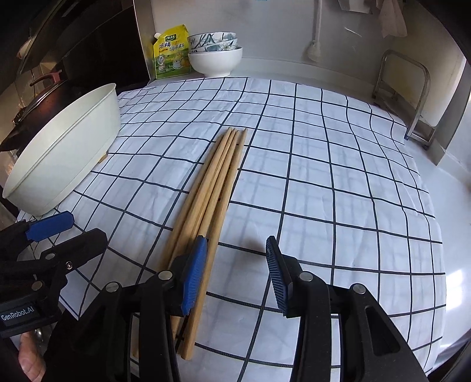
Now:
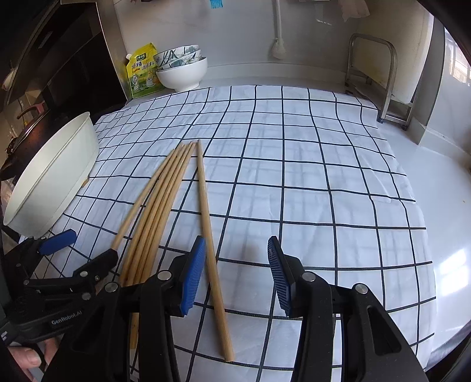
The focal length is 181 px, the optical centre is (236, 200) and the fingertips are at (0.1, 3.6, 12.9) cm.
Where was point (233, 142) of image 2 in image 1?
[279, 136]
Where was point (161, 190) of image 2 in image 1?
[205, 175]
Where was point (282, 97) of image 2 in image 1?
[321, 100]
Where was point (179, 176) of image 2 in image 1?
[225, 163]
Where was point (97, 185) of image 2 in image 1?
[118, 162]
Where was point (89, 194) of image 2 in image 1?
[107, 171]
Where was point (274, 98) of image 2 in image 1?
[314, 99]
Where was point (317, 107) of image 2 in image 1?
[354, 115]
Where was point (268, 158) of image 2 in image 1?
[315, 158]
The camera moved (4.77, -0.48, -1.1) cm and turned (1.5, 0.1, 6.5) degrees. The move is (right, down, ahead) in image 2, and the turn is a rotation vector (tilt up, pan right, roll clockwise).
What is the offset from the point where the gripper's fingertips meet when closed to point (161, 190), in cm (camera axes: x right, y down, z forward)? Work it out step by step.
Same point in image 1: (205, 175)
Lens distortion: too large to triangulate
Estimated depth ~ 17.7 cm
Right of the camera ~ -7.8 cm
Down from the camera ~ -1.0 cm
Offset = (right, down, depth) - fingertips = (-7.8, -1.0, 17.7) - (0.1, 3.6, 12.9) = (-7.9, -4.6, 4.8) cm
Would closing now pinch that exact spot? no
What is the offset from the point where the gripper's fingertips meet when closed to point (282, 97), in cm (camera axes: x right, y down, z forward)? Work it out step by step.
Same point in image 1: (321, 100)
Lens distortion: too large to triangulate
Estimated depth ~ 26.9 cm
Right of the camera ~ 7.9 cm
Down from the camera ~ -17.8 cm
Offset = (right, down, depth) - fingertips = (7.9, -17.8, 26.9) - (0.1, 3.6, 12.9) = (7.8, -21.4, 14.0) cm
Would closing now pinch that exact spot? no
